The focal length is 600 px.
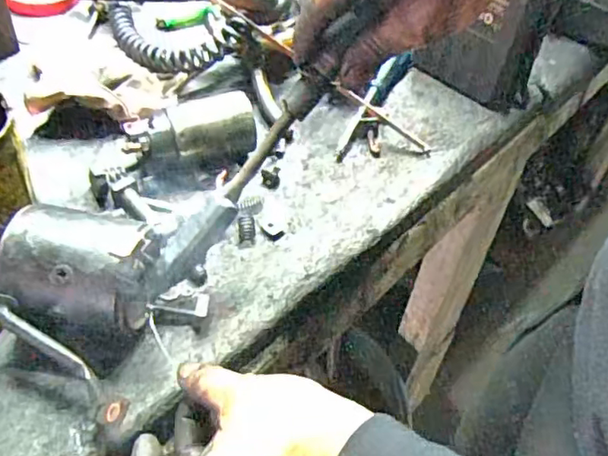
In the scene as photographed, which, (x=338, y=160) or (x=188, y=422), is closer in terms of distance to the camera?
(x=188, y=422)

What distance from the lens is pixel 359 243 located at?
1.623ft

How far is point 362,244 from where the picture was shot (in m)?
0.49

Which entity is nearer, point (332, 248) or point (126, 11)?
point (332, 248)

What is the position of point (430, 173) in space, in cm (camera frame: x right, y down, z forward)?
(11.5, -5.0, 55.0)

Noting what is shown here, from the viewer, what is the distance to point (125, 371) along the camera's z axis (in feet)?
1.33

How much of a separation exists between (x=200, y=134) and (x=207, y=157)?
0.02 metres

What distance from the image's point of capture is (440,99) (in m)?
0.62

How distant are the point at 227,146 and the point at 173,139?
1.80 inches

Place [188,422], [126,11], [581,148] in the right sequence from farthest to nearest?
[581,148] → [126,11] → [188,422]

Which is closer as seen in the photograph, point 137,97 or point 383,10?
point 383,10

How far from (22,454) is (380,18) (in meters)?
0.34

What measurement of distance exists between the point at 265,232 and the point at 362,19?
0.20 m

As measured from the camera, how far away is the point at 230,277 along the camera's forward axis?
46.5 cm

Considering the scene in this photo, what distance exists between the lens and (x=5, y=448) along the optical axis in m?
0.37

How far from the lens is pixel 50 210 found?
400 mm

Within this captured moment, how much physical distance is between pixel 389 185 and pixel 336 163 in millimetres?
54

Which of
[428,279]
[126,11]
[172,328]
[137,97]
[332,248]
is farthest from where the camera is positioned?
[428,279]

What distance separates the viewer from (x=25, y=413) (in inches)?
15.01

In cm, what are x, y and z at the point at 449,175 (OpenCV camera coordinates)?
(13.4, -4.9, 55.6)

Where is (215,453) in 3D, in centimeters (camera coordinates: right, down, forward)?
(-4.8, 12.3, 32.7)

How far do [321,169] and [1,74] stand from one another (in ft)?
1.01

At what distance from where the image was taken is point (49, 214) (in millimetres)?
393
